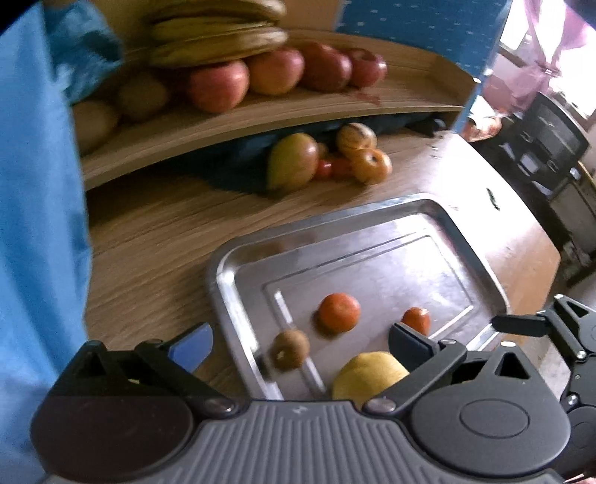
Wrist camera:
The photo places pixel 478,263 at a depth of 0.30 m.
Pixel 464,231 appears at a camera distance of 0.31 m.
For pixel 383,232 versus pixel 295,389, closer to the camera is pixel 295,389.
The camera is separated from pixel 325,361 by 0.21 m.
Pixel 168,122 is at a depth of 0.22 m.
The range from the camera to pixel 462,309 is 0.27 m.
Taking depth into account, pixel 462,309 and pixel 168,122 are 0.36 m apart.
